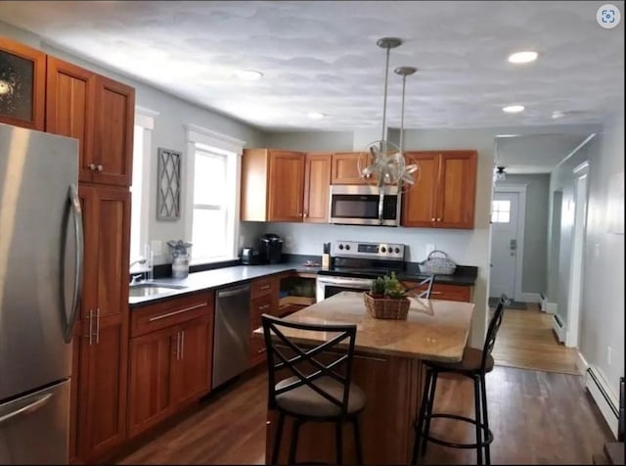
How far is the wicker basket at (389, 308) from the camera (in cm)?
258.2
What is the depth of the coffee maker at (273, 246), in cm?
519.9
